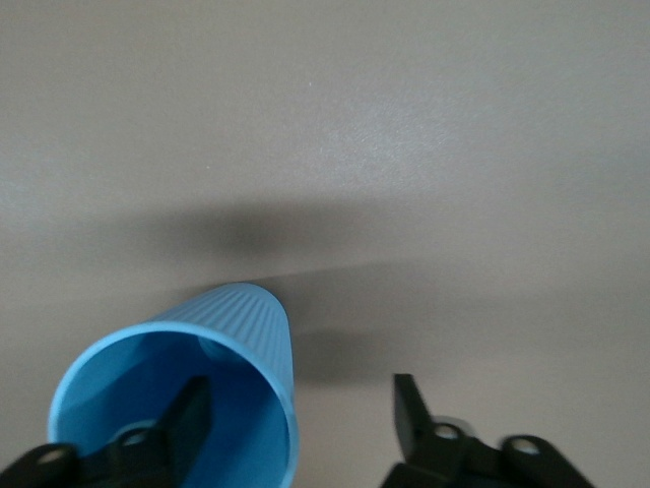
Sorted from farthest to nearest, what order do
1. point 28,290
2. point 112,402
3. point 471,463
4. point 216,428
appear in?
point 28,290 > point 216,428 > point 112,402 > point 471,463

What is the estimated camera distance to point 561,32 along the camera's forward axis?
0.209m

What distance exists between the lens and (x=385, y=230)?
0.742 feet

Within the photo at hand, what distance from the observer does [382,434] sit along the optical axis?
0.809 feet

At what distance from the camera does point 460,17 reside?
208 mm

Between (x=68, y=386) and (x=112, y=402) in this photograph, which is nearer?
(x=68, y=386)

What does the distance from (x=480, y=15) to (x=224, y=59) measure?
13.9cm

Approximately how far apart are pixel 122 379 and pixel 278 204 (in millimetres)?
116

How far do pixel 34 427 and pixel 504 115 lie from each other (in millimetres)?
340

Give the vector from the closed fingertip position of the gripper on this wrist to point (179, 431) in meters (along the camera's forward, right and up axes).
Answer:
(-0.043, -0.035, 0.002)

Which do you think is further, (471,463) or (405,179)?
(405,179)

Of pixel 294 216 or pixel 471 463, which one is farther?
pixel 294 216

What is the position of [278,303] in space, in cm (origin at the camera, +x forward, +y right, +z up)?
(22.7, -2.8, -3.3)

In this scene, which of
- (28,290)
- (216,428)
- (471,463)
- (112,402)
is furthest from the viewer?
(28,290)

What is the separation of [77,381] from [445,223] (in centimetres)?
18.8

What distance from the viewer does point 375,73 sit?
0.696ft

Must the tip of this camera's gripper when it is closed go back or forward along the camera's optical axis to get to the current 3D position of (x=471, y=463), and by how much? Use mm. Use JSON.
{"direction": "back", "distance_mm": 61}

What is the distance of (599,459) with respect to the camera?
24.9cm

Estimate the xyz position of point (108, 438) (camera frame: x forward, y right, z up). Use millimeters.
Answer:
(150, -84, -74)

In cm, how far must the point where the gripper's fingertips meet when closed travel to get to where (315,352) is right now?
7.5

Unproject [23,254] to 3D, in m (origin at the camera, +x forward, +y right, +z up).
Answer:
(0.229, -0.178, -0.005)

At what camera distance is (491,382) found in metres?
0.241

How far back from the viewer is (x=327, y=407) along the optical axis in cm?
24.4

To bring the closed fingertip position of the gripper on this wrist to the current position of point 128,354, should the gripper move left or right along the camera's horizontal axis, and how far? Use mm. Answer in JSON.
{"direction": "left", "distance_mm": 75}

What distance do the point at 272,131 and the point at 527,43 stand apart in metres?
0.146

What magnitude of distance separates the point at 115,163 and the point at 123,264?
5.9 centimetres

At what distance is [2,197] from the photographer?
0.223m
